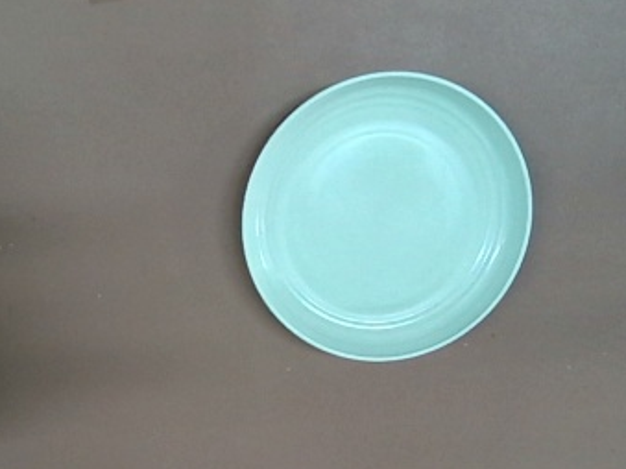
Input: Could you tell me whether the pale green plate located at (x=386, y=213) would fit into a gap 32 centimetres wide?
Options: Yes | No
Output: Yes
